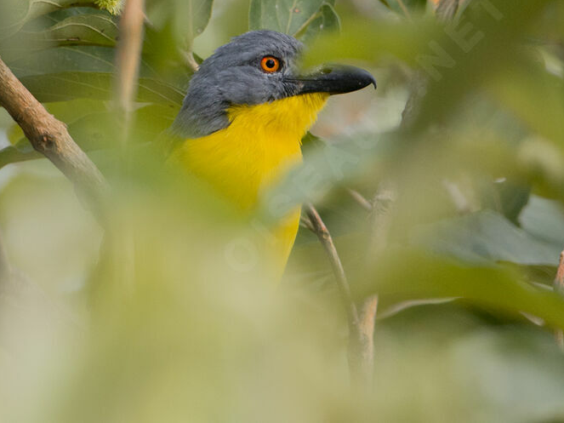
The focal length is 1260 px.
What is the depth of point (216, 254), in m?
0.199
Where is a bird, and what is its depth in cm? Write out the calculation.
Position in the image: (255, 122)
Edge pixels: (269, 269), (278, 31)
Span in pixels = √((278 - 269)² + (269 - 31)²) = 238 px
Physical span ≈ 8.5 cm
Depth = focal length · physical span / span in pixels = 1260 · 8.5 / 238 = 45.0 cm
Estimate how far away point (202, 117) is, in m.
0.448
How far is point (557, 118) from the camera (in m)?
0.226
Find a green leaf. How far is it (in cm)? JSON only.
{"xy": [72, 79], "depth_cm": 35.4}
